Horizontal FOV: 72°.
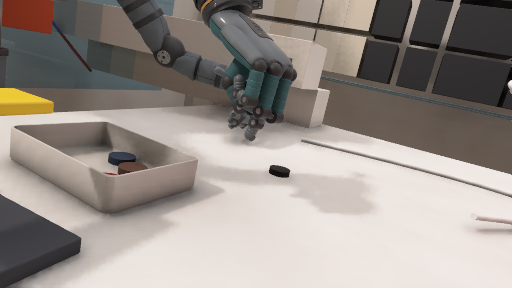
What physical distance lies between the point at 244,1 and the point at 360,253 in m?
0.299

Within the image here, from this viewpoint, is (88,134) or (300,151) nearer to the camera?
(88,134)

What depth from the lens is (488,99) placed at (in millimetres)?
1587

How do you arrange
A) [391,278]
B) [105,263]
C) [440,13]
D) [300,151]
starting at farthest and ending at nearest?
[440,13]
[300,151]
[391,278]
[105,263]

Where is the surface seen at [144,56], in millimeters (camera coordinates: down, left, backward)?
(-325, 415, -1308)

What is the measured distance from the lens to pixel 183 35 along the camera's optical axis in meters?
1.026

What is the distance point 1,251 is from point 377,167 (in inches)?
27.01

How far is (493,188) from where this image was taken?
761 millimetres

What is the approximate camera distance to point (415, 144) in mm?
2135

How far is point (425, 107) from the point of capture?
2088 millimetres

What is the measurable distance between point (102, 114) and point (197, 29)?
41.9 centimetres

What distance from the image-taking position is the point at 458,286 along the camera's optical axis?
0.338m

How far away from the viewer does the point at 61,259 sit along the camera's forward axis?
9.95 inches

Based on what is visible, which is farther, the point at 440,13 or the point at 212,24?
the point at 440,13

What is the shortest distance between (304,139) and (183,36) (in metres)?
0.479

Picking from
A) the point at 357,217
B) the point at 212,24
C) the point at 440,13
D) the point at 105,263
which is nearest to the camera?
the point at 105,263

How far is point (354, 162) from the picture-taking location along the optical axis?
76.5cm

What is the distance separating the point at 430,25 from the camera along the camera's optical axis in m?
1.646

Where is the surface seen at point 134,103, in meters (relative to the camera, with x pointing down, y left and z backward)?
(-0.223, 0.670, -1.938)

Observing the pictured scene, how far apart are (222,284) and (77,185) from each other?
0.589 ft

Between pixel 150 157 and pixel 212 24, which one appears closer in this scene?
pixel 212 24

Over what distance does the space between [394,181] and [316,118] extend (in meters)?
0.484

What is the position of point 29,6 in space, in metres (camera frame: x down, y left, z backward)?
(-0.355, 0.586, -0.909)
